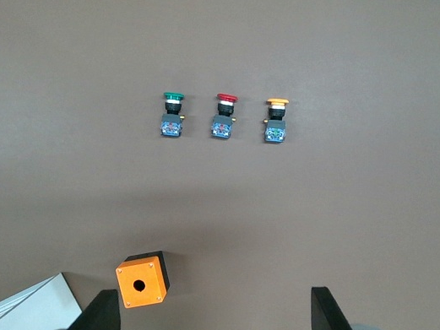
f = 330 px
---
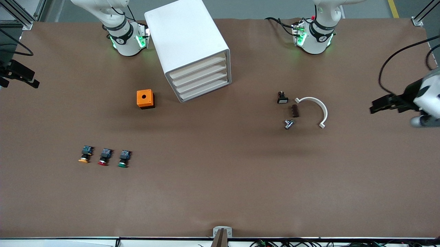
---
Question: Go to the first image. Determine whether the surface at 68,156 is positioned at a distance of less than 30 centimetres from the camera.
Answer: no

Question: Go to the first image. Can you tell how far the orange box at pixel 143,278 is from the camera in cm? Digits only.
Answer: 59.2

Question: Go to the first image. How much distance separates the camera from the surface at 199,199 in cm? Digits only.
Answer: 63.8

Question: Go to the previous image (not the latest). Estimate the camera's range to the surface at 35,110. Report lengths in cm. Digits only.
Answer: 65.1

